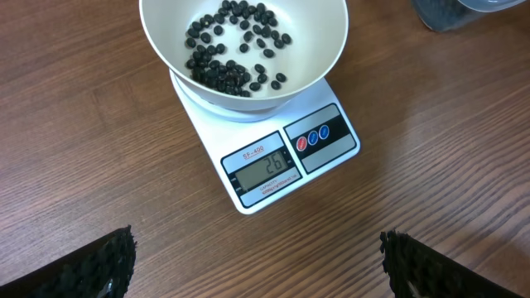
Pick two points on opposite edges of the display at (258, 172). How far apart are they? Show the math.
Actual span ≈ 5.1 cm
Edge pixels: (239, 183), (283, 158)
Apparent span = √((283 − 239)² + (183 − 158)²) = 51 px
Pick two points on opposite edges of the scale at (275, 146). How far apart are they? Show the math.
Actual span ≈ 14.9 cm
Edge pixels: (204, 145), (325, 81)
Apparent span = √((325 − 204)² + (145 − 81)²) = 137 px
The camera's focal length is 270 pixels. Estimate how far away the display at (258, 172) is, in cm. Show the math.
Distance = focal length × actual span ÷ apparent span = 270 × 5.1 ÷ 51 = 27.0 cm
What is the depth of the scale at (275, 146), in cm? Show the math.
Distance = focal length × actual span ÷ apparent span = 270 × 14.9 ÷ 137 = 29.4 cm
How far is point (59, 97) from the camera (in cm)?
27.6
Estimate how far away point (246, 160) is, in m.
0.268
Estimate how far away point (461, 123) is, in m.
0.342
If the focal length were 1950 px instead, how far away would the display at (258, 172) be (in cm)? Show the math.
Distance = focal length × actual span ÷ apparent span = 1950 × 5.1 ÷ 51 = 195.0 cm
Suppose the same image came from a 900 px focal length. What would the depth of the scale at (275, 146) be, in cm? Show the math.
Distance = focal length × actual span ÷ apparent span = 900 × 14.9 ÷ 137 = 97.9 cm
